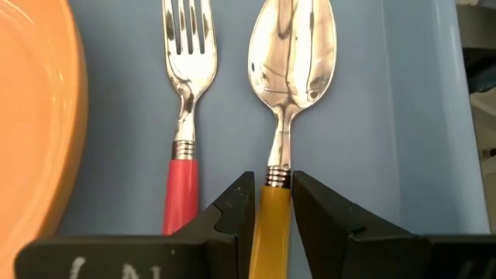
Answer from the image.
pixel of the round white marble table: Not in the image
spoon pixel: (291,54)
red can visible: No
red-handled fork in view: Yes
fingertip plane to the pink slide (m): Pink slide not visible
